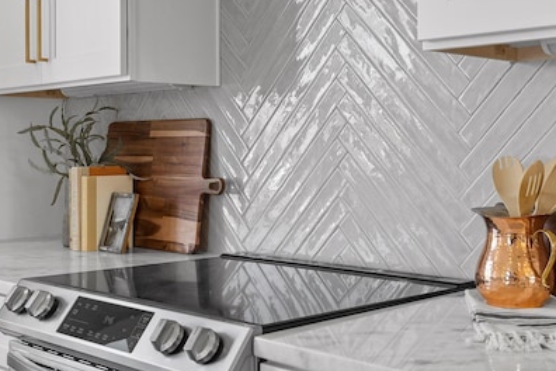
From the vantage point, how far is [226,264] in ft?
7.39

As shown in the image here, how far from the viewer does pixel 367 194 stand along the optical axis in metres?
2.11

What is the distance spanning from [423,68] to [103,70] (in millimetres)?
933

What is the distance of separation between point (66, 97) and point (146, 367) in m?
1.80

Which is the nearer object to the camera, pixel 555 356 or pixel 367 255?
pixel 555 356

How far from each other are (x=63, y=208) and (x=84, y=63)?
939mm

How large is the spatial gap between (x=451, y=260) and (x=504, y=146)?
0.99ft

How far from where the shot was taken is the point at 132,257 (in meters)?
2.50

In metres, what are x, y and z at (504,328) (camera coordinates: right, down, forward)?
(0.36, 0.23, 1.33)

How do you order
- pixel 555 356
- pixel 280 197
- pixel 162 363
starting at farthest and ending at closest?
pixel 280 197
pixel 162 363
pixel 555 356

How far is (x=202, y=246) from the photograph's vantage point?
2580 millimetres

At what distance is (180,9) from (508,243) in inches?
52.4

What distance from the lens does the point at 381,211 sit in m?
2.07

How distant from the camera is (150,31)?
2.35m

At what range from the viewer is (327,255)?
7.29ft

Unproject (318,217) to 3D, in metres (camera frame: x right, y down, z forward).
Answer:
(0.11, 0.09, 2.25)

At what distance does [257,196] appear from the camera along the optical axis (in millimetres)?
2414

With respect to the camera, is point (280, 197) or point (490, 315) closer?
point (490, 315)

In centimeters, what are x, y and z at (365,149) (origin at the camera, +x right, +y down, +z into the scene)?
(22, -9, 211)

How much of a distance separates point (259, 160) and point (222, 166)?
6.5 inches

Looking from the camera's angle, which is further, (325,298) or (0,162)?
(0,162)

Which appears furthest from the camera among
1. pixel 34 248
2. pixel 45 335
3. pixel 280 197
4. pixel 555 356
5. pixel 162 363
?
pixel 34 248

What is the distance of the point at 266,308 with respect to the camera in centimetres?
160
